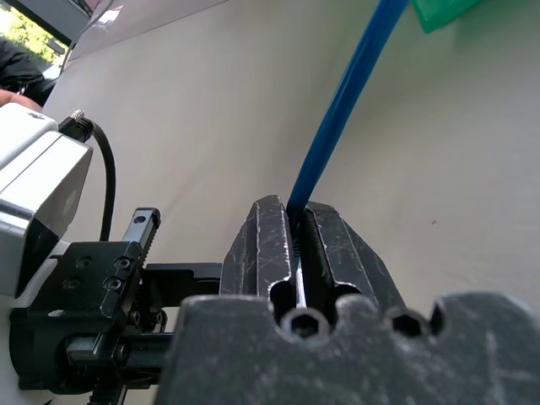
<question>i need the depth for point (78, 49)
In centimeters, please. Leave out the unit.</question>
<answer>61.6</answer>
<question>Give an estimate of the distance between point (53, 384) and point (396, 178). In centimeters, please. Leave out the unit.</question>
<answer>15.4</answer>
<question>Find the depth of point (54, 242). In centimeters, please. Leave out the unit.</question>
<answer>11.6</answer>
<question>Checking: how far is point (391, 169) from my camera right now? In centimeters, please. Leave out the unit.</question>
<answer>15.4</answer>
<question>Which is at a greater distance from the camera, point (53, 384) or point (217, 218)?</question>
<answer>point (217, 218)</answer>
